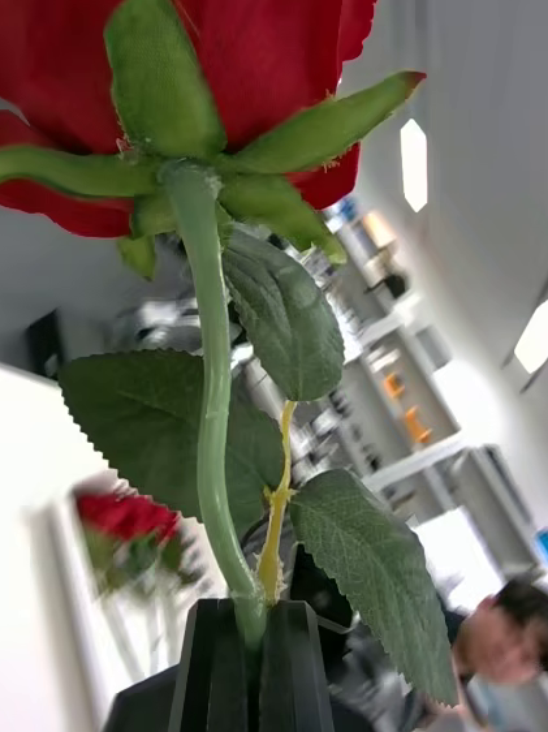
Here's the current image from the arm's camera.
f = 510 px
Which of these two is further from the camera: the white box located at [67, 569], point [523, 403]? point [523, 403]
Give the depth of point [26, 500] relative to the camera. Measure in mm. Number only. 638
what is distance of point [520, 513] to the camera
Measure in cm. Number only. 494.4
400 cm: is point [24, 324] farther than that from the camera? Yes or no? no
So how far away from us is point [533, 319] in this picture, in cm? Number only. 440.5
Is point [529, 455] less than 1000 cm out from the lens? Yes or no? yes
